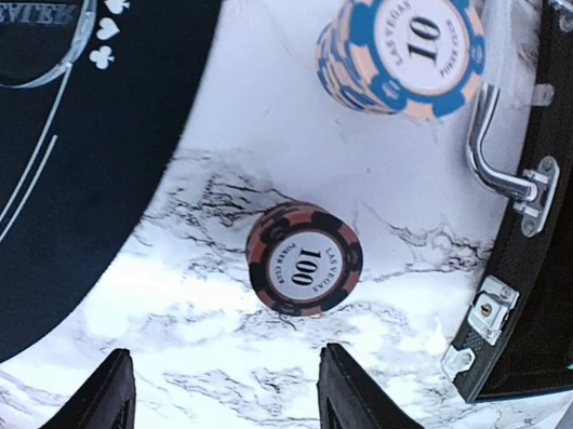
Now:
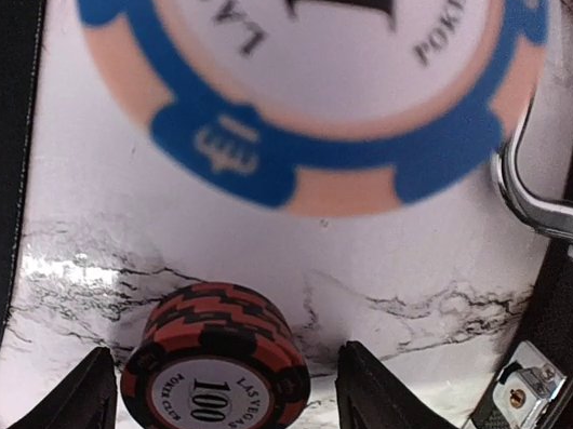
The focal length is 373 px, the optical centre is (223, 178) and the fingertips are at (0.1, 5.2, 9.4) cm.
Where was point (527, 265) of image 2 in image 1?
[489, 225]
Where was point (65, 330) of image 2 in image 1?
[185, 234]
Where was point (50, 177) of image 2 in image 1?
[205, 120]
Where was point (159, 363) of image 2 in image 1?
[283, 234]
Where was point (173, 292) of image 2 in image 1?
[274, 206]
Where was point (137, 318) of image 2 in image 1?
[245, 225]
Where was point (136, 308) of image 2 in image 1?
[246, 217]
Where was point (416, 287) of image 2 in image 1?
[419, 223]
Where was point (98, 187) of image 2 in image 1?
[239, 131]
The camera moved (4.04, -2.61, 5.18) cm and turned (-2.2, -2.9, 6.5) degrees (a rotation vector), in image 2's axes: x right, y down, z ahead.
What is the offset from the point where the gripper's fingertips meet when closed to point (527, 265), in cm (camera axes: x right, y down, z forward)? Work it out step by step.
Same point in image 1: (489, 225)
Lens distortion: too large to triangulate
Depth ≈ 8.8 cm
Right of the camera ≈ 9.5 cm
Down from the camera ≈ 2.7 cm
Offset = (right, down, depth) − fingertips = (9.5, 2.7, 8.8) − (0.1, 5.2, 9.4) = (9.4, -2.5, -0.6) cm
Is that point where the fingertips would close? no
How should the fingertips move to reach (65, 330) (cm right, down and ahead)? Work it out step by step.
Same point in image 1: (185, 234)
Lens distortion: too large to triangulate
Depth ≈ 9.5 cm
Right of the camera ≈ -4.5 cm
Down from the camera ≈ 4.3 cm
Offset = (right, down, depth) − fingertips = (-4.5, 4.3, 9.5) − (0.1, 5.2, 9.4) = (-4.6, -0.9, 0.1) cm
Is that point where the fingertips would close? maybe
